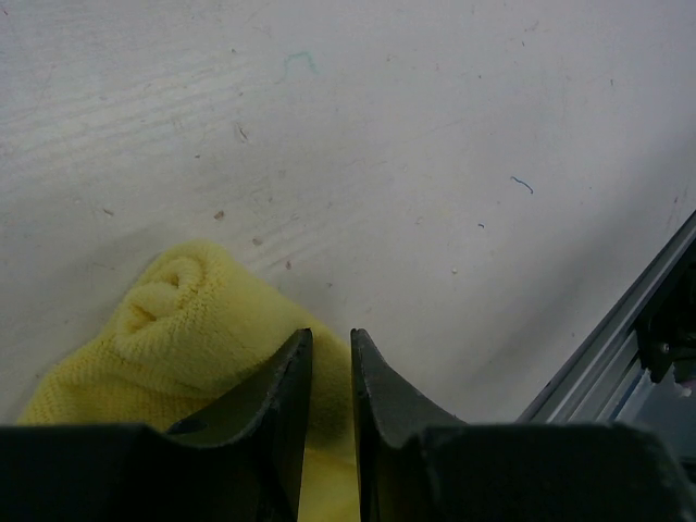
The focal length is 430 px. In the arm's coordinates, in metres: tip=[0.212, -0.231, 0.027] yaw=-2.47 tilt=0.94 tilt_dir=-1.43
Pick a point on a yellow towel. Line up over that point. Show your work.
Yellow towel: at (197, 323)
Going straight down, the gripper lands at: (329, 333)
Offset right in the picture ≈ -0.049 m
Offset up in the picture ≈ 0.012 m
Picture right, in the arm's axes = (cos(yaw), sin(yaw)) = (cos(-2.47), sin(-2.47)) = (-0.783, -0.622)
Picture up, in the arm's axes = (-sin(yaw), cos(yaw)) = (0.622, -0.783)
Move = offset right * picture right + offset up * picture up = -0.049 * (-0.783, -0.622) + 0.012 * (0.622, -0.783) = (0.046, 0.021) m
Target = tip + move = (0.212, -0.231) + (0.046, 0.021) = (0.258, -0.210) m
Length of the move = sqrt(0.046^2 + 0.021^2) = 0.051 m
Lined up before the move (within 0.02 m)? 0.051 >= 0.02, so no
